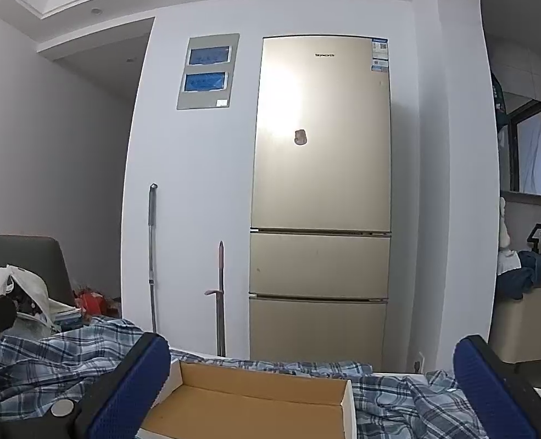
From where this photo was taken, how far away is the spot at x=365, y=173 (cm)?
119.7 centimeters.
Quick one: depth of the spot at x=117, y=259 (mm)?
3593 millimeters.
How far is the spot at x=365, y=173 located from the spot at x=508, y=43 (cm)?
156.5 centimeters.
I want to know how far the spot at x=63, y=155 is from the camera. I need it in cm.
277.5 centimeters.
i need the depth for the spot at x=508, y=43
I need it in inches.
61.4 inches.
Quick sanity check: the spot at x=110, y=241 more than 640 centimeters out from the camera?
No.
